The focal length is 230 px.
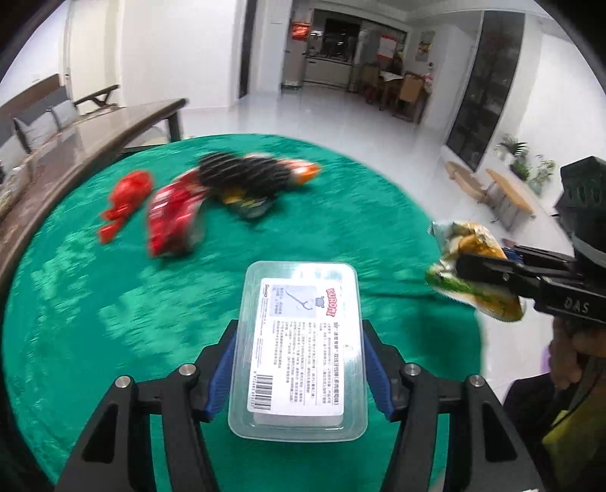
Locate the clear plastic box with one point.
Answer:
(299,347)

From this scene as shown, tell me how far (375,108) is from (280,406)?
169.08 inches

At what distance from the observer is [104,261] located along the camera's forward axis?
198 mm

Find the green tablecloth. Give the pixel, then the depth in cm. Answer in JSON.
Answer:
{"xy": [113, 302], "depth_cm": 17.1}

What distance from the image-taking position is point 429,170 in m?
1.672

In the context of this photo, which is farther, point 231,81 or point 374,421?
point 231,81

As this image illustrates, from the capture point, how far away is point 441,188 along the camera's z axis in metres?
1.477

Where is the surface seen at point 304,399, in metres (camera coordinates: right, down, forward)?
(0.002, 0.057, 0.085)

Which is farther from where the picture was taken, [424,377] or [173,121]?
[173,121]

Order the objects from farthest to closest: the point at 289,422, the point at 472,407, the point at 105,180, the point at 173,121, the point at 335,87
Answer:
the point at 335,87
the point at 173,121
the point at 105,180
the point at 289,422
the point at 472,407

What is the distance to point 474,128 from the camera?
5.494 ft

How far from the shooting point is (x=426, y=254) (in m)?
0.257

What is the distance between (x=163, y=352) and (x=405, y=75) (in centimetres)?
420.2

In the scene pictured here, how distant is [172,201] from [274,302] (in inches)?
6.19

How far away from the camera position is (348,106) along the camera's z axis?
2.859 meters

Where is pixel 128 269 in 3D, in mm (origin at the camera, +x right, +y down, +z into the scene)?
(-180, 7, 198)

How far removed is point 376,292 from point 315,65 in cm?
547.1

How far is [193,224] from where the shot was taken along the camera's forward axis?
199mm

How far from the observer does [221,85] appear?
5.778 feet
